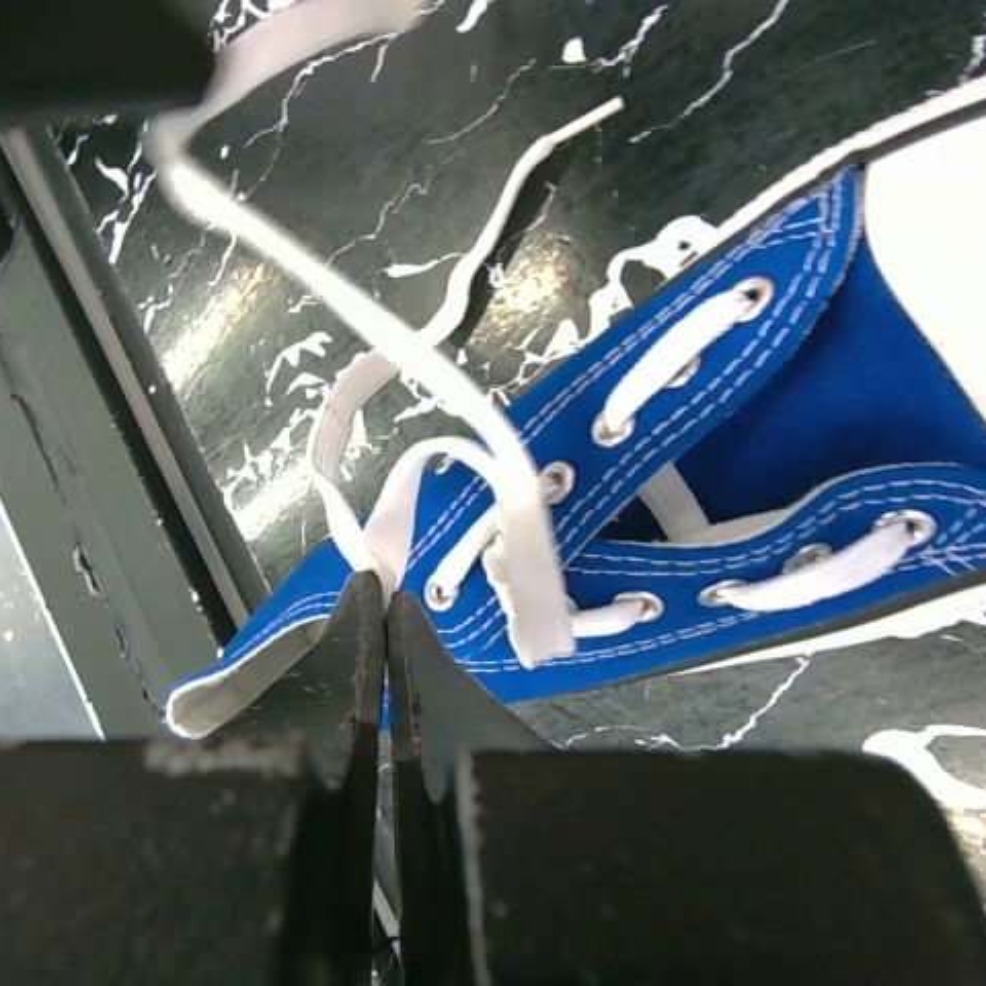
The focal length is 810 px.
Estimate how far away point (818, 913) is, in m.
0.03
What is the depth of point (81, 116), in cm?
14.3
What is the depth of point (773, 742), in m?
0.20
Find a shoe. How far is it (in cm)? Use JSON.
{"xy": [791, 457], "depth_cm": 14.8}
